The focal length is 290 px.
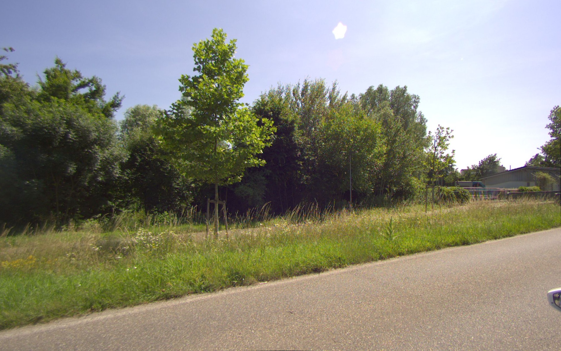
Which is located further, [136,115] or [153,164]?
[136,115]

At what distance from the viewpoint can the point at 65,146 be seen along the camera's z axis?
15.0 m

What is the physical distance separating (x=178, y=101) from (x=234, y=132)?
2.15 metres

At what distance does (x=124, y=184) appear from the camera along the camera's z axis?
749 inches

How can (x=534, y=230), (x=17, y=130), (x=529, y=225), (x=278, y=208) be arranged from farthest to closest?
1. (x=278, y=208)
2. (x=17, y=130)
3. (x=529, y=225)
4. (x=534, y=230)

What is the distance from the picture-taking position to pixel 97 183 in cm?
1951

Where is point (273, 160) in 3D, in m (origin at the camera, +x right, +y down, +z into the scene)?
(-0.72, -1.22, 21.35)

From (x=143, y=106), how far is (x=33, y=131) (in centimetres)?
1862

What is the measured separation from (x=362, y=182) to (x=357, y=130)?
14.6 ft

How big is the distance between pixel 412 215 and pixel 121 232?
13208 mm

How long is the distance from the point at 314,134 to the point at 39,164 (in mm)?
17168

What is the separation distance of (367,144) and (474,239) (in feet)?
60.2

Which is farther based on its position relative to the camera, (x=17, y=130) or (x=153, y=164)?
(x=153, y=164)

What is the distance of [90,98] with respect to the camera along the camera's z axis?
19.1 m

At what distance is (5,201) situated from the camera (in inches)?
582

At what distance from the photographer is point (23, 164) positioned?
15407mm

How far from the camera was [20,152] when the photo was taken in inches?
611

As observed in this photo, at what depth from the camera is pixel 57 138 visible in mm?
15036

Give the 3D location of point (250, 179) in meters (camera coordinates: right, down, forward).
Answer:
(-2.13, 0.12, 18.87)

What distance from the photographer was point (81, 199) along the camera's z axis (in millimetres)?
17296

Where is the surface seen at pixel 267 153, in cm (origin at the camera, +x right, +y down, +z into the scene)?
(-103, -161, 1999)

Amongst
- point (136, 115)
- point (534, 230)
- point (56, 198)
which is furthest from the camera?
point (136, 115)

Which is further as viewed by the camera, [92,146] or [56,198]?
[56,198]
